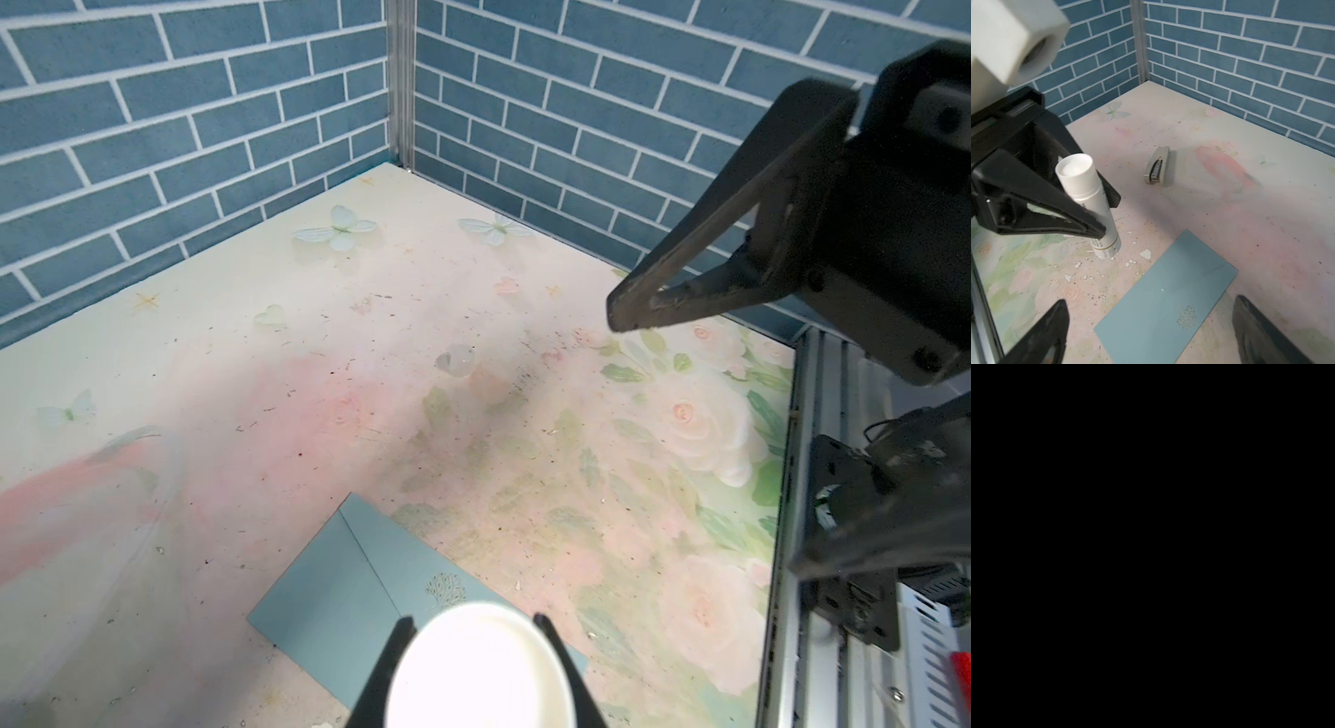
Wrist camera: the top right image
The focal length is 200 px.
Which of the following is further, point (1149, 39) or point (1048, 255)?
point (1149, 39)

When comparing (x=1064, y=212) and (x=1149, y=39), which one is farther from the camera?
(x=1149, y=39)

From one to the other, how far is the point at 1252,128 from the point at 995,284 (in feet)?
2.218

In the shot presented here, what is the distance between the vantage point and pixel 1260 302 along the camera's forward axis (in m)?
0.313

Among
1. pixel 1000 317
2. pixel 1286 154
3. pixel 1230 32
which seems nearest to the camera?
pixel 1000 317

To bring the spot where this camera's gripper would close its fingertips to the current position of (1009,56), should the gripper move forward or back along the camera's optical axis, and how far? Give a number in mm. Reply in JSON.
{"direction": "back", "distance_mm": 23}

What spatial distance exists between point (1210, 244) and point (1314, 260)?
0.171 m

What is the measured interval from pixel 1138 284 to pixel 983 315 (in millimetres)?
264

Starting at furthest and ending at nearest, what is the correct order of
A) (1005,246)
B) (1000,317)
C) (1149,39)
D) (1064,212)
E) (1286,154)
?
(1149,39), (1286,154), (1005,246), (1000,317), (1064,212)

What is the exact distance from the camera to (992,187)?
3.95 inches

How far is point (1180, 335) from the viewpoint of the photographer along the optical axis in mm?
292

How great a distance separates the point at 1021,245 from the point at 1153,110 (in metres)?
0.512

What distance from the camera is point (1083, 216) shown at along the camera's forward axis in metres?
0.121

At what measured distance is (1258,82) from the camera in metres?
0.559

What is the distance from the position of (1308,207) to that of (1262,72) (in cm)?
33.4

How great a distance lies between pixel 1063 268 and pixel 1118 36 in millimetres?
707

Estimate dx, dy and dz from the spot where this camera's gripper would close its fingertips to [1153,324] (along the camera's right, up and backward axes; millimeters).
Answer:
(3, -147, -211)

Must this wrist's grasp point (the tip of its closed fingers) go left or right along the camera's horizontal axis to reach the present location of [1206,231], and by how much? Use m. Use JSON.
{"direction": "right", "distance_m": 0.106}

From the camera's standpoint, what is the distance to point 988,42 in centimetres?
6.8

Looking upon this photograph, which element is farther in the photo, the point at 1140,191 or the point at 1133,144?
the point at 1133,144

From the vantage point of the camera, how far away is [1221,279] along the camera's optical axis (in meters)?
0.336

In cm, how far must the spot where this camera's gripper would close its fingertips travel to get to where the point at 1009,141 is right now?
10.6

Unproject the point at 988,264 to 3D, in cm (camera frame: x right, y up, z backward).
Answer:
(-31.8, -15.0, -38.1)

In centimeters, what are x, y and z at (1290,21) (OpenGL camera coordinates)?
(28.6, 31.2, -44.9)

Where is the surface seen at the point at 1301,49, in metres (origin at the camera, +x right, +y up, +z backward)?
(0.316, 0.264, -0.458)

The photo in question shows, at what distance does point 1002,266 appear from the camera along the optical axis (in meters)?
0.377

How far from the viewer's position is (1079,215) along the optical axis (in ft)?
0.391
